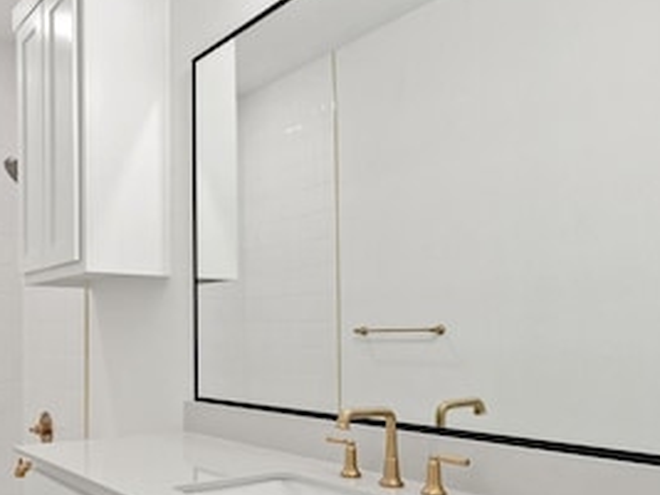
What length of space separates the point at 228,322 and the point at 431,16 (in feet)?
2.89

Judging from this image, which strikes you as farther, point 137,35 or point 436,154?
point 137,35

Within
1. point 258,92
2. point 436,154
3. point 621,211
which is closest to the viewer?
point 621,211

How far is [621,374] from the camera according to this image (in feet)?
3.74

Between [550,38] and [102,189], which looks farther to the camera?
[102,189]

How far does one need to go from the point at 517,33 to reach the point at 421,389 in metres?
0.66

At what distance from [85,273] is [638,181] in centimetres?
138

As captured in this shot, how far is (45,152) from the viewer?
207cm

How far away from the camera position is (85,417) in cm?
253

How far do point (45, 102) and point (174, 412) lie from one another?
40.9 inches

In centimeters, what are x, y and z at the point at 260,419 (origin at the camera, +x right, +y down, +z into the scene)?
(-18, 44, 173)

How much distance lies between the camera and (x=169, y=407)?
2.04m

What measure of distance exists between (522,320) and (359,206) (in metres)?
0.46

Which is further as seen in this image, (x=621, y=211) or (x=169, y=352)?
(x=169, y=352)

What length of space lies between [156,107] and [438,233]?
3.45ft

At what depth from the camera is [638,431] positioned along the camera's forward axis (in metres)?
1.11

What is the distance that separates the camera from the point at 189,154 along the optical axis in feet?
6.67

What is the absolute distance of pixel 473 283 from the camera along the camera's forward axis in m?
1.35

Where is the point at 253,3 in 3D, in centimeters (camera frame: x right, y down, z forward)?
(-22, -62, 189)

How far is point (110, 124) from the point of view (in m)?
1.96

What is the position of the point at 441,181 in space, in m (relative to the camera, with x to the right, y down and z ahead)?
(0.19, -0.12, 1.42)

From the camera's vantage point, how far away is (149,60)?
6.79ft

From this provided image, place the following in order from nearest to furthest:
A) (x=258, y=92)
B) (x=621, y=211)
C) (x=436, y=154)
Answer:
(x=621, y=211) → (x=436, y=154) → (x=258, y=92)
